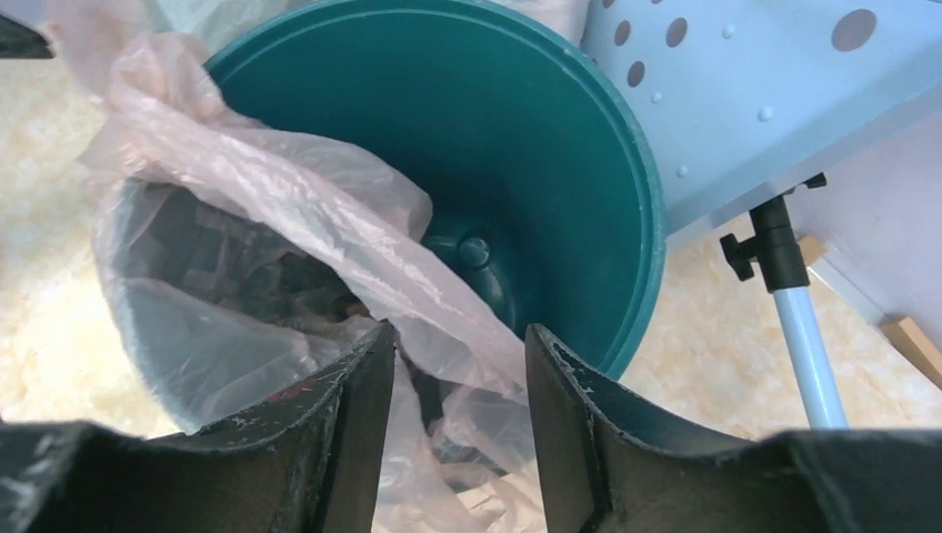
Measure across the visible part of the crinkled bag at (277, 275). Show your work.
Real size ≈ 14.7 cm
Edges: (137, 364), (417, 188)
Size in pixels = √((417 - 137)² + (364 - 188)²) = 331 px
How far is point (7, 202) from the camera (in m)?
0.514
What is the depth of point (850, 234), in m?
0.470
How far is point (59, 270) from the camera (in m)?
0.492
